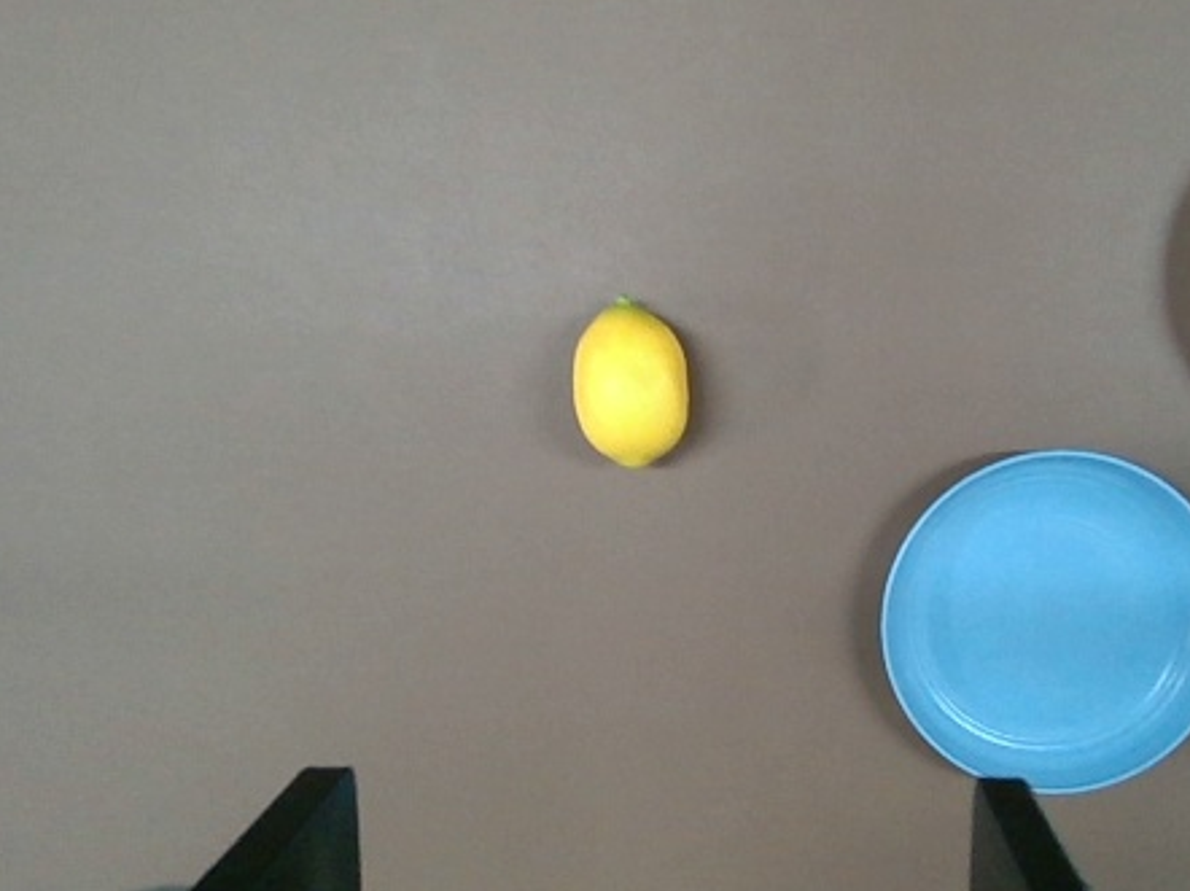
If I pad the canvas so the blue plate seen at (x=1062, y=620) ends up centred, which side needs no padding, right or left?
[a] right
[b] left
b
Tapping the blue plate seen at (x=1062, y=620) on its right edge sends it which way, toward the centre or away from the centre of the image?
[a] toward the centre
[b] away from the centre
a
